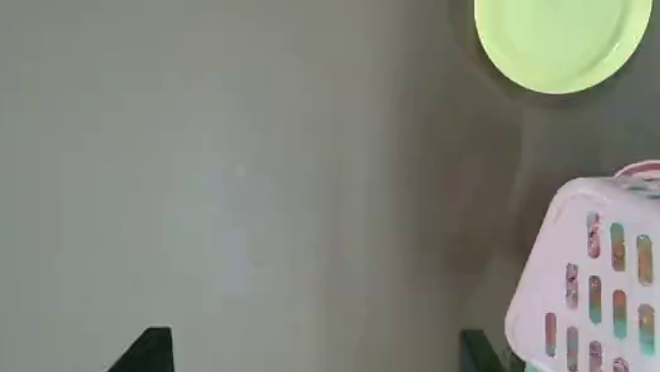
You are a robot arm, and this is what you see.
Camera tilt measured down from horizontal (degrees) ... 79
